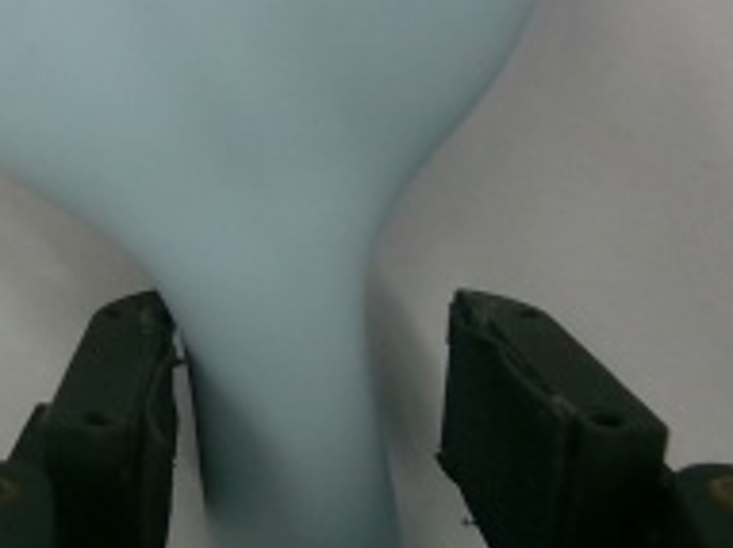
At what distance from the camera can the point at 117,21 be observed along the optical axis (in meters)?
0.07

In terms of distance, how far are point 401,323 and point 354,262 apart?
0.04m

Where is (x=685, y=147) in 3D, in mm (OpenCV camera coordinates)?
(43, -17, 123)

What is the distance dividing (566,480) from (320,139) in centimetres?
3.5

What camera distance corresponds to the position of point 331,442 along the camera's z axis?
0.08m

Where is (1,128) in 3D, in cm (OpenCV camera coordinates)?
(-3.2, -1.3, 6.9)

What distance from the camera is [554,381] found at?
0.08 m

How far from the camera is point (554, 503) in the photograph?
2.79 inches

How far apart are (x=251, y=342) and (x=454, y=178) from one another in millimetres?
48

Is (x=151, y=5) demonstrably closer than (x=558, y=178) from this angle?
Yes

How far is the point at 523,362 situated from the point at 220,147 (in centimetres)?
3.4

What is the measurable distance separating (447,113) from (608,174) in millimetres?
49

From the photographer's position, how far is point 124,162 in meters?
0.07

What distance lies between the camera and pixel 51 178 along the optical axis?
7.2 centimetres

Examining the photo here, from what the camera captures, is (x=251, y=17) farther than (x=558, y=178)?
No

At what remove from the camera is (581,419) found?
7.0cm

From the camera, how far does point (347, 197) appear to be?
3.08 inches

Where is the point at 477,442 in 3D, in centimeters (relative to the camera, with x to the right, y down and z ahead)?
(1.1, 1.7, 8.6)

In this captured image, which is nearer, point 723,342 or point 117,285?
point 117,285

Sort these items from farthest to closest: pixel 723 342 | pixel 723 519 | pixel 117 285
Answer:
1. pixel 723 342
2. pixel 117 285
3. pixel 723 519

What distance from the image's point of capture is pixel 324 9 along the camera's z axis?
0.232 feet

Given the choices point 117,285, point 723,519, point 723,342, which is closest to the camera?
point 723,519
